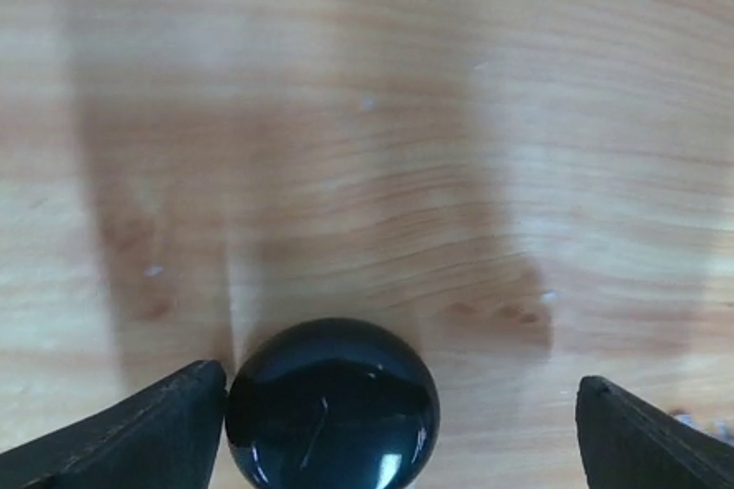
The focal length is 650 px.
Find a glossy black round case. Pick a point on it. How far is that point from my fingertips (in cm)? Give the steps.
Where the fingertips would meet: pixel (395, 382), depth ≈ 14.9 cm
Glossy black round case: pixel (334, 417), depth ≈ 14.4 cm
Ahead = object depth - fingertip depth = 14.4 - 14.9 = -0.5 cm
Right of the fingertips ≈ -1.4 cm
Down from the fingertips ≈ 0.7 cm
Distance = √(ahead² + right² + down²) = √((-0.5)² + (-1.4)² + 0.7²) = 1.6 cm
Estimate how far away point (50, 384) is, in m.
0.152
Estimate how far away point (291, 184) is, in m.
0.140
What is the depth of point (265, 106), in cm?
13.3
